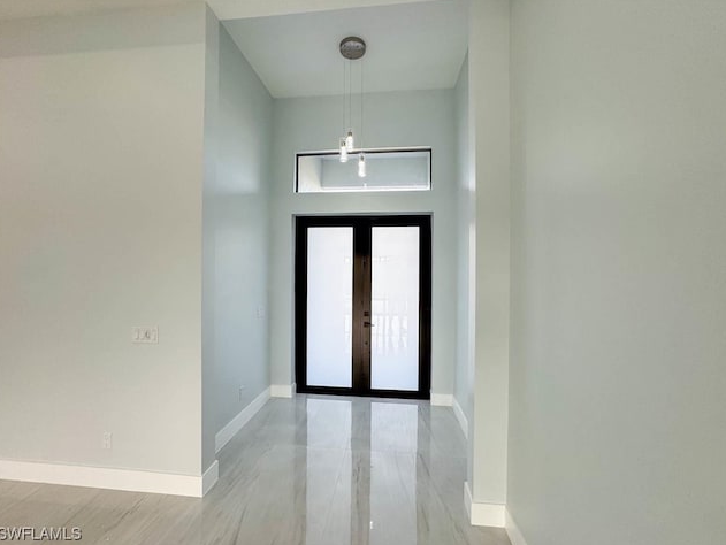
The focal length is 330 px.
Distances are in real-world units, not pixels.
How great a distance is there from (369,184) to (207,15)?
2.28 m

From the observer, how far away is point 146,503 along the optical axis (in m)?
2.20

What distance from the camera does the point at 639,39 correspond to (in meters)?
0.98

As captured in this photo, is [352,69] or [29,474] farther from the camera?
[352,69]

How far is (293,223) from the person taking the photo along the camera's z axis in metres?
4.18

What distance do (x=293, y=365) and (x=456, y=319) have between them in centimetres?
213

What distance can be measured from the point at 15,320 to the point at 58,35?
6.99 ft

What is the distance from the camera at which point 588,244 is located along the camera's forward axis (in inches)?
48.9

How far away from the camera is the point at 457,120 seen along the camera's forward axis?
3807 millimetres

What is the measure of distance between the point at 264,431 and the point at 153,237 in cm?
209

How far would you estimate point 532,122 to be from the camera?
67.6 inches

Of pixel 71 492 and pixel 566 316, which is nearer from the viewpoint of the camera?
pixel 566 316

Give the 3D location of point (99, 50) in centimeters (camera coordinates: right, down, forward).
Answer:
(-191, -162, 240)

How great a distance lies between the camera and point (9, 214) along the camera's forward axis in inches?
97.3

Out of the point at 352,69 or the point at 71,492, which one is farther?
the point at 352,69

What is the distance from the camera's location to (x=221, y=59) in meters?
2.95

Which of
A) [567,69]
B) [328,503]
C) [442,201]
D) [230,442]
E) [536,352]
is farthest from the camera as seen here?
[442,201]

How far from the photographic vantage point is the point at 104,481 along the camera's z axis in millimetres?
2349

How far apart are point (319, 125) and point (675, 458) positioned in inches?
166

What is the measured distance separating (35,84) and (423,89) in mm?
3562

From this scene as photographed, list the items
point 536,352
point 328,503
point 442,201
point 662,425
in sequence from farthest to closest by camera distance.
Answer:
1. point 442,201
2. point 328,503
3. point 536,352
4. point 662,425

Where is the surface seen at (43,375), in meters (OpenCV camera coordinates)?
(-2.35, 0.76, 2.43)

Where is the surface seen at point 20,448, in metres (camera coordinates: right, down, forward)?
(-2.53, 1.31, 2.43)
